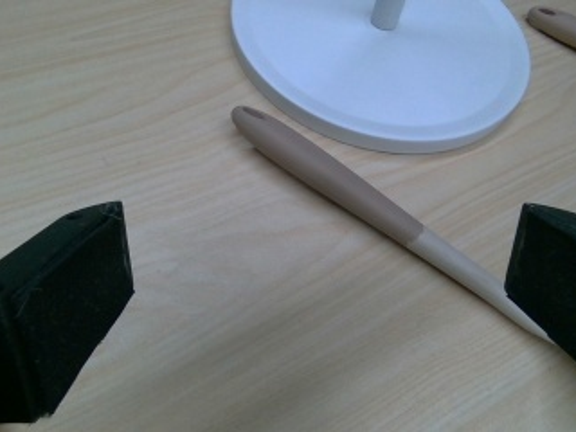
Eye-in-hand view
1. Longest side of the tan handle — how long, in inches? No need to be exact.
Roughly 5 inches.
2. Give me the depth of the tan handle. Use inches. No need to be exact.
It's roughly 8 inches from the lens.
